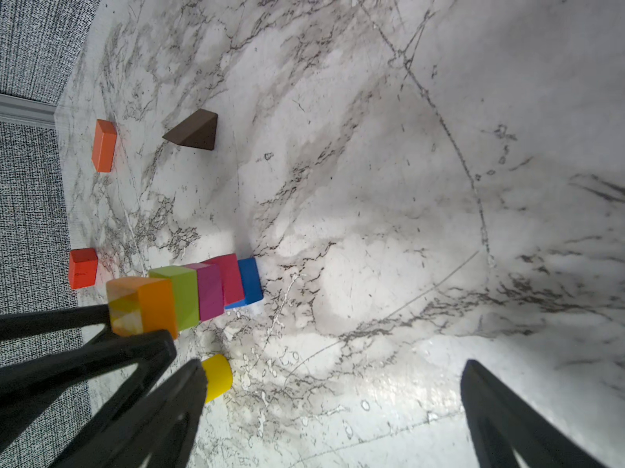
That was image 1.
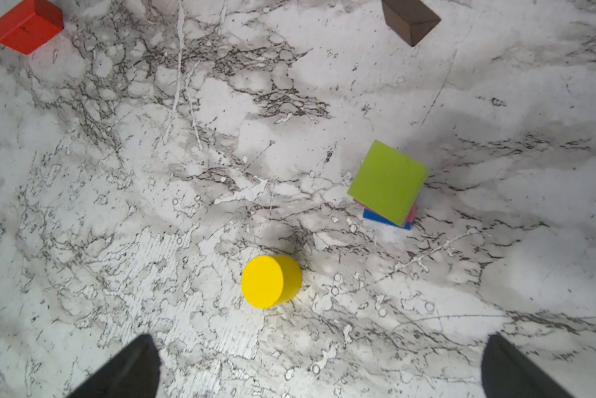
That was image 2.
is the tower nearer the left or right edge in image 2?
right
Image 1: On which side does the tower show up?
left
